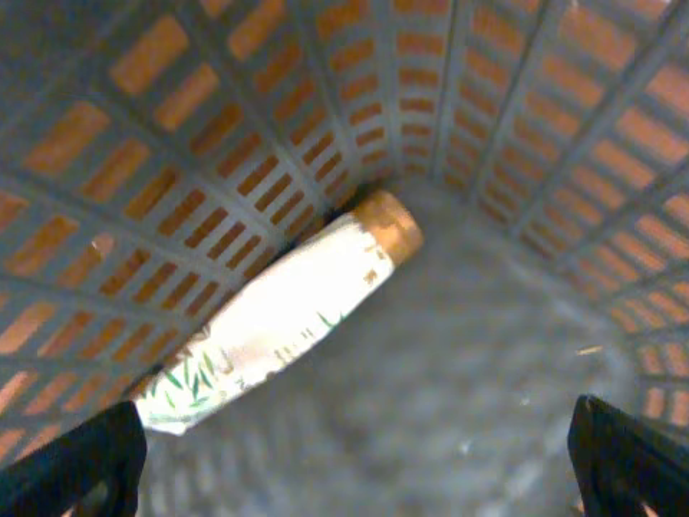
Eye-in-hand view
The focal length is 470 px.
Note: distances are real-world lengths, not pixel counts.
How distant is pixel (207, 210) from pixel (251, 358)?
~100 mm.
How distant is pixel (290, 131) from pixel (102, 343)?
~140 mm.
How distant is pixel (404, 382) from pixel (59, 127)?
~239 mm.
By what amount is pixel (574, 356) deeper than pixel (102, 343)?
~61 mm.
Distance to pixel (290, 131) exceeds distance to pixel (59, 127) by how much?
~87 mm.
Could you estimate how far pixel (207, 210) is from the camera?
~228 mm.
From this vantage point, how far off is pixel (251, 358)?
~282 mm.
